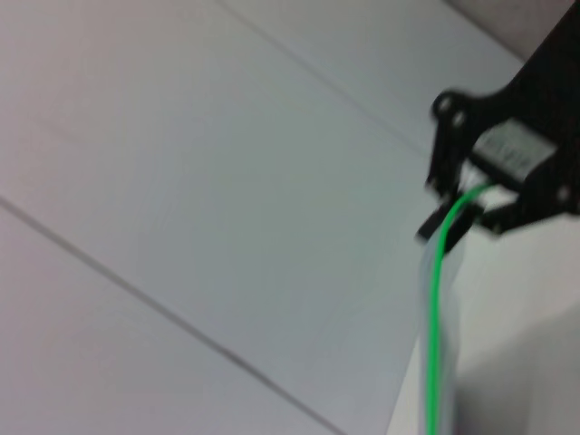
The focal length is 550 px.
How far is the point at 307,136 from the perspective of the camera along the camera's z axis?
62.0 cm

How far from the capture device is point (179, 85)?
22.88 inches

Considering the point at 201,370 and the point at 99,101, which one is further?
the point at 99,101

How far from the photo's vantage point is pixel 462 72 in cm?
79.2

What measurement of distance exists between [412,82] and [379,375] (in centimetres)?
40.7

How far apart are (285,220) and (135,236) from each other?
149 mm

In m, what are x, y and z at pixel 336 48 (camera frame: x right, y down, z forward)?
(0.068, -0.221, 0.713)

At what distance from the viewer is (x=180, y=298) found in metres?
0.473

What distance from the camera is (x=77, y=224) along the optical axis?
467 mm

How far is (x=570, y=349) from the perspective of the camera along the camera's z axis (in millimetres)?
371

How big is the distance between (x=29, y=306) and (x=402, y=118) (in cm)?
48.4

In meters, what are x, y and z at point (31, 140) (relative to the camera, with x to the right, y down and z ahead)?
(-0.220, -0.070, 0.486)

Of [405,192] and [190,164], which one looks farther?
[405,192]

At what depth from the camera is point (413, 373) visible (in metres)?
0.520

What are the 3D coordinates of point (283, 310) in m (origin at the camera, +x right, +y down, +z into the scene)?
(-0.001, 0.083, 0.506)

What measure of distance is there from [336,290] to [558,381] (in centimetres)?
22.1

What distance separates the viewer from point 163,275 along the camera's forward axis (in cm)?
47.7

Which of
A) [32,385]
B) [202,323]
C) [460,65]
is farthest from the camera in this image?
[460,65]

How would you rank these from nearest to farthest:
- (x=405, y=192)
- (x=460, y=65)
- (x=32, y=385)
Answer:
1. (x=32, y=385)
2. (x=405, y=192)
3. (x=460, y=65)

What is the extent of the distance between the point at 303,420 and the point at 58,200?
277 mm

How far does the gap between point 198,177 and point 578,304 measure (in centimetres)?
34.0

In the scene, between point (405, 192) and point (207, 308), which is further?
point (405, 192)

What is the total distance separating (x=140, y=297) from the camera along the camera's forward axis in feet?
1.498
